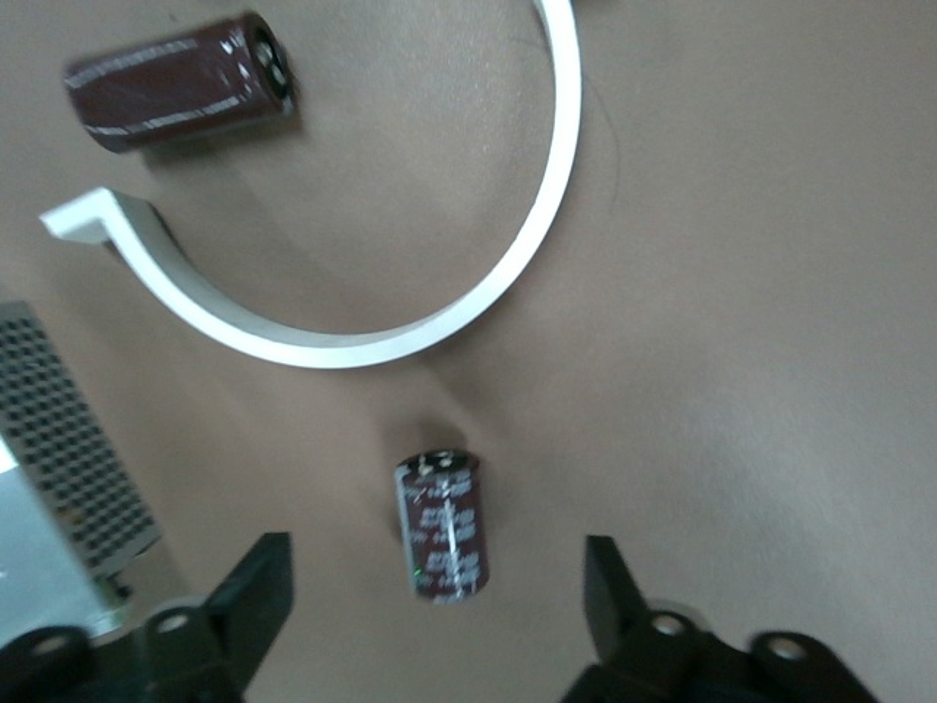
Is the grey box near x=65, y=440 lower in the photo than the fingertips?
no

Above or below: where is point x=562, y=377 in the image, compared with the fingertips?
above

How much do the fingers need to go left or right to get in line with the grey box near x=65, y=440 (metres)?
0.142 to the left

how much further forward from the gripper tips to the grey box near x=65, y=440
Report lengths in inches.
1.9

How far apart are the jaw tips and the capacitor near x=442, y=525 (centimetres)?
2.9

